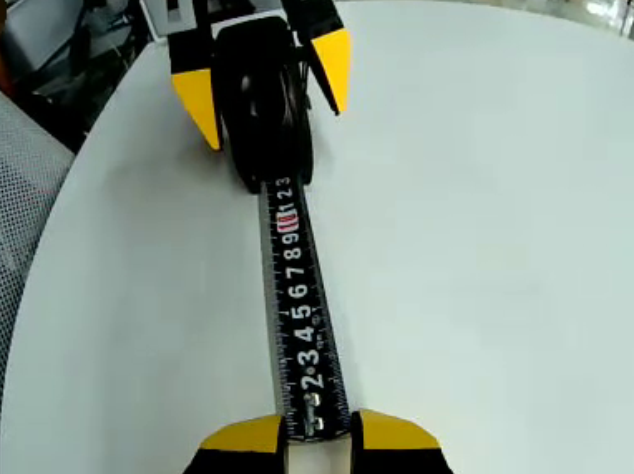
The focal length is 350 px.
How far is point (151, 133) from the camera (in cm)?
24.8
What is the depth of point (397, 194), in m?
0.19
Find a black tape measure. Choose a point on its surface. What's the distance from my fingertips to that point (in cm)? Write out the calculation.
Where the fingertips would meet: at (332, 400), depth ≈ 12.5 cm
Black tape measure: at (314, 406), depth ≈ 11.4 cm
Forward = object depth - fingertip depth = 11.4 - 12.5 = -1.1 cm
Right of the fingertips ≈ -0.7 cm
Down from the fingertips ≈ -0.3 cm
Total distance = sqrt(forward^2 + right^2 + down^2) = sqrt((-1.1)^2 + (-0.7)^2 + (-0.3)^2) = 1.3 cm
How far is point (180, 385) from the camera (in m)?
0.14
